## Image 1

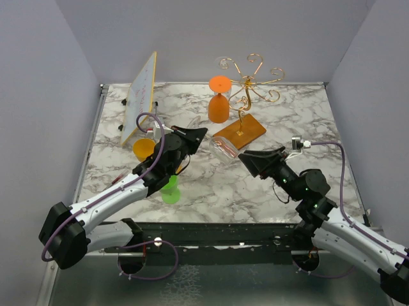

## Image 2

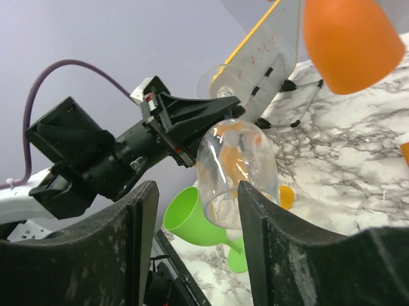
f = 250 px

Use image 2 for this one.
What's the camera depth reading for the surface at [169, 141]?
27.4 cm.
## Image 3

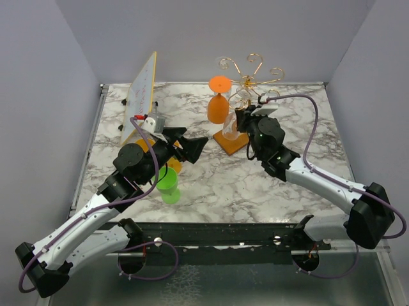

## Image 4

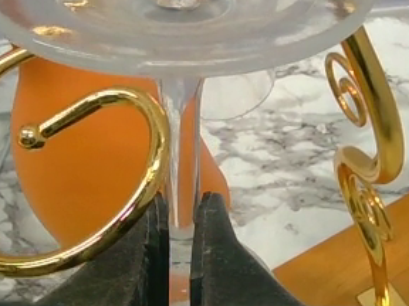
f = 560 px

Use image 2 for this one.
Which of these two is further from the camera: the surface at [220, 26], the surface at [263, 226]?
The surface at [220, 26].
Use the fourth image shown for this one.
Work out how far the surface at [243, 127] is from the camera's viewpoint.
52.6 cm.
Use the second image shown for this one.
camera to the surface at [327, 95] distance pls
60.5 cm.
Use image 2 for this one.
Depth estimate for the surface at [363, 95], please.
51.6 cm.
